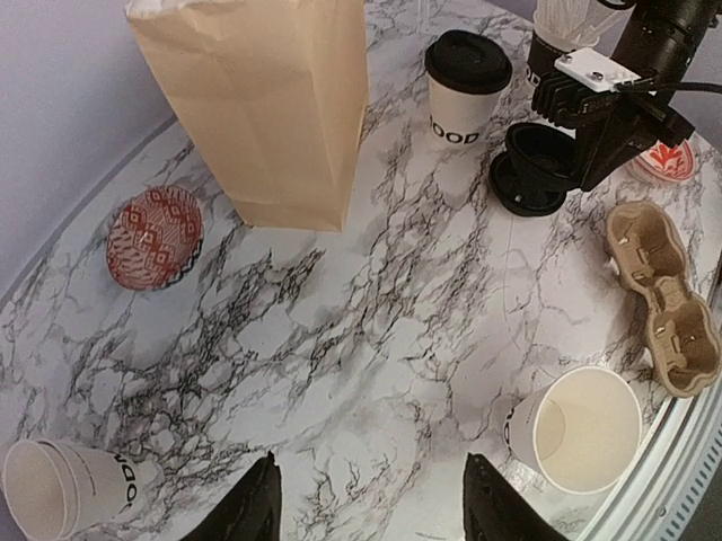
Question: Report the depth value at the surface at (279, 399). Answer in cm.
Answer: 33.3cm

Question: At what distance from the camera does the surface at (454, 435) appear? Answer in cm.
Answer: 31.4cm

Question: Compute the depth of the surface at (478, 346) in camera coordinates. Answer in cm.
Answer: 34.1cm

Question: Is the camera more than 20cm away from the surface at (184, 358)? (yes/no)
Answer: Yes

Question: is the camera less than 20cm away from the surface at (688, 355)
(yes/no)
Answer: No

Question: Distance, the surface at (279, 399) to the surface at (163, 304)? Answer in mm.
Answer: 167mm

